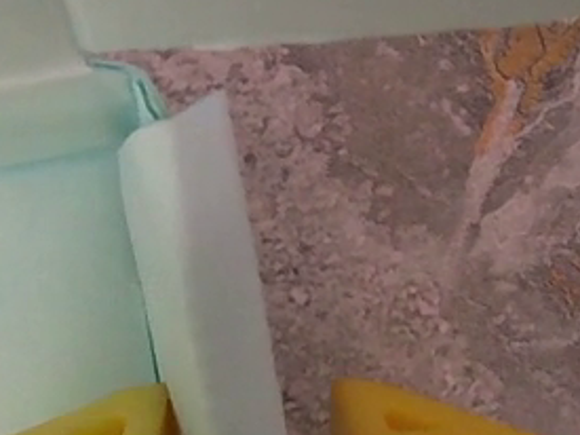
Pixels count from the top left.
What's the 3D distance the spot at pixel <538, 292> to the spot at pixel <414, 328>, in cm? approximately 1.7cm
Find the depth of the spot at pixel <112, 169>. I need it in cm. approximately 10.1cm
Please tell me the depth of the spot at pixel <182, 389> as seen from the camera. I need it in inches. approximately 3.5in
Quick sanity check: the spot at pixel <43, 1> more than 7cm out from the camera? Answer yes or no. yes
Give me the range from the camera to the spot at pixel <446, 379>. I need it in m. approximately 0.109m
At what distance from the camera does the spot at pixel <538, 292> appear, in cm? approximately 10.9cm
